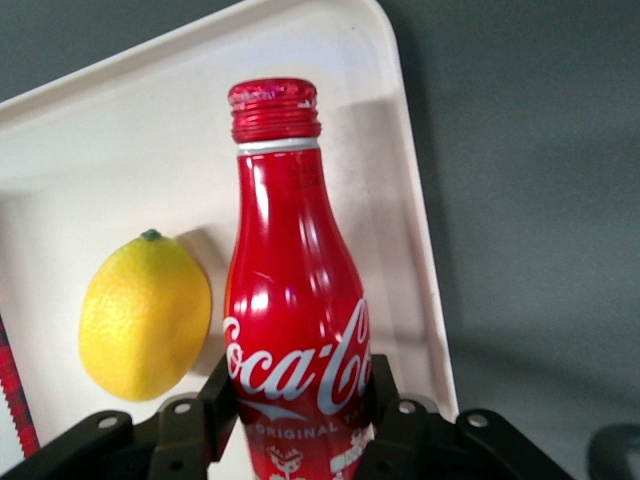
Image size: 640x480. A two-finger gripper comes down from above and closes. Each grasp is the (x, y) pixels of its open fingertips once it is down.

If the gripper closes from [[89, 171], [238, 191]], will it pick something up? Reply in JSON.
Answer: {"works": false, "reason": "misses"}

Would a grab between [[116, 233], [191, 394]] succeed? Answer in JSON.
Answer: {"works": true}

